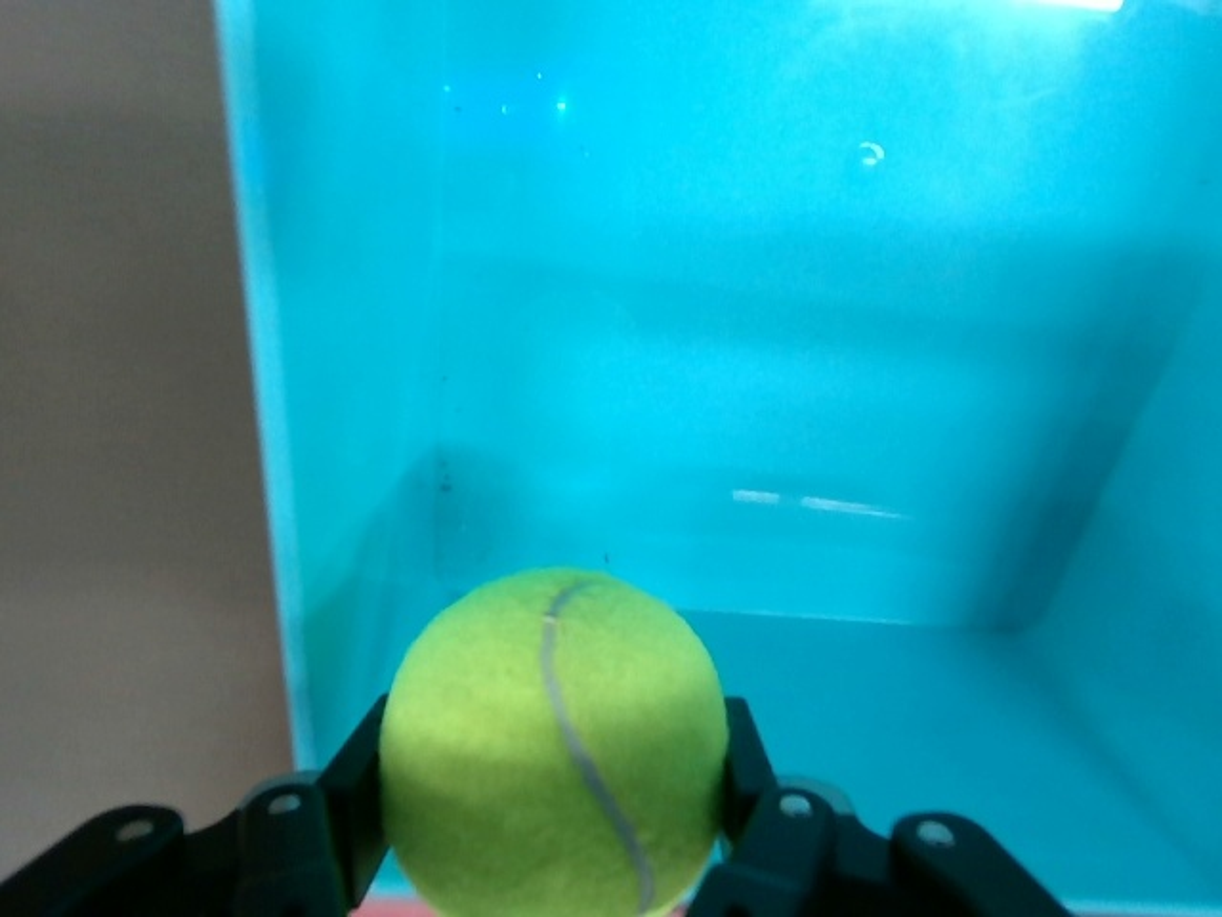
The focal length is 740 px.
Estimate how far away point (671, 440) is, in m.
0.232
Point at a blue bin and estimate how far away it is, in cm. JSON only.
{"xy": [799, 316], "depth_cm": 21.5}
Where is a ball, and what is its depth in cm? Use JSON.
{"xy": [554, 721], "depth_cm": 11.8}
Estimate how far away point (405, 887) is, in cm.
15.3
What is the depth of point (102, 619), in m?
0.250
